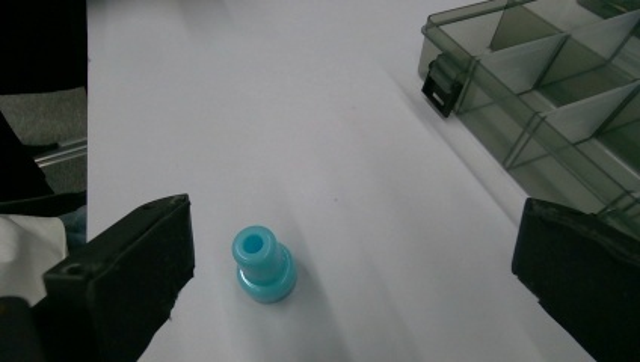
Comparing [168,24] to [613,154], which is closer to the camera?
[613,154]

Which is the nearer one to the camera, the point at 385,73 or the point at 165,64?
the point at 385,73

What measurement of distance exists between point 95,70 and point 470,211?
295 mm

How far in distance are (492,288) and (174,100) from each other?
0.231m

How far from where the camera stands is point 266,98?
0.761 ft

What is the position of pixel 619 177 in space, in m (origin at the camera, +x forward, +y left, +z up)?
(0.177, -0.164, 0.003)

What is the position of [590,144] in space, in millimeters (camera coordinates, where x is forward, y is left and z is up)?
(192, -161, 22)

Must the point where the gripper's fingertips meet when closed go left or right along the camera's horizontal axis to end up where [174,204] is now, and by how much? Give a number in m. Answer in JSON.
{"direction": "left", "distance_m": 0.046}

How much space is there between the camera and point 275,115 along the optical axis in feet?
0.727

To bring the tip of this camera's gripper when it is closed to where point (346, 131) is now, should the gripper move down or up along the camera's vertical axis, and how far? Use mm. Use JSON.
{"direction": "up", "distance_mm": 40}

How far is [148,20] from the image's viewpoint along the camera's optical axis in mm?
302

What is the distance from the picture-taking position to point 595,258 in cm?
6.4

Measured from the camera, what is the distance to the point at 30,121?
124.4 centimetres

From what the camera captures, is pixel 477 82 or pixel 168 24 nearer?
pixel 477 82

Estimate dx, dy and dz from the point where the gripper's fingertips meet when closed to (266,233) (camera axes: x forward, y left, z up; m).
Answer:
(0.019, 0.030, -0.012)

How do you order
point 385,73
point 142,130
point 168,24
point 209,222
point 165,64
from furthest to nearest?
point 168,24 → point 165,64 → point 385,73 → point 142,130 → point 209,222

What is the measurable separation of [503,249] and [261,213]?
4.87 inches

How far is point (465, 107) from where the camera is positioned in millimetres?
196

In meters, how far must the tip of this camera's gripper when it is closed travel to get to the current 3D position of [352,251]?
0.058

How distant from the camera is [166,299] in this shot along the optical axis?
7.7 cm

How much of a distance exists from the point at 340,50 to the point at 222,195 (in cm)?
15.2

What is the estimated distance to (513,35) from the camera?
22.1cm

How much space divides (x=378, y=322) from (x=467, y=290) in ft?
0.144

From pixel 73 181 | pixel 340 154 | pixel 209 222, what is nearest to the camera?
pixel 209 222

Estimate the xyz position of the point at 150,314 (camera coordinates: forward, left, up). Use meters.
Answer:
(0.070, 0.036, -0.029)

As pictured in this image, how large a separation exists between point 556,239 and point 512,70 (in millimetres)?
161

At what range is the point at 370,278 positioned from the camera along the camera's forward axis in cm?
15.5
